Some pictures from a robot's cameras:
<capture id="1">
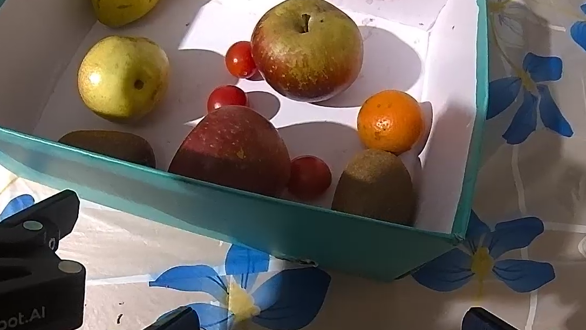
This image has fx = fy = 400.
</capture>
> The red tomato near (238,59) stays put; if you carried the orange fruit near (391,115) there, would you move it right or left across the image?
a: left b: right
a
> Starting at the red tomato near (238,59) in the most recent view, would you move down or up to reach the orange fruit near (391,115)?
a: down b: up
a
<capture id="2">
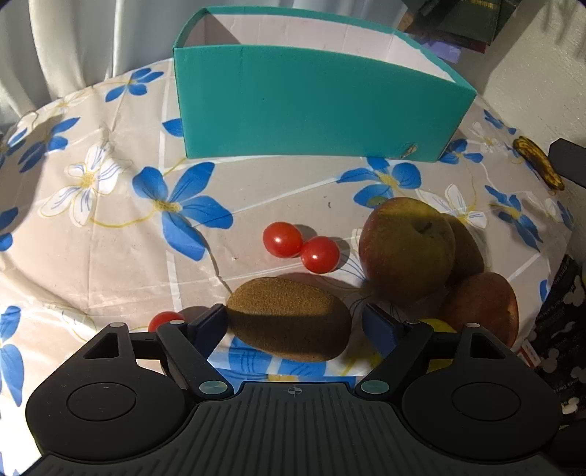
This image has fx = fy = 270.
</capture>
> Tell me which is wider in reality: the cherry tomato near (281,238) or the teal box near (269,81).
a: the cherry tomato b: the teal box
b
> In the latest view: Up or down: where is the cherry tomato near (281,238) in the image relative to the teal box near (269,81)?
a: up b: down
b
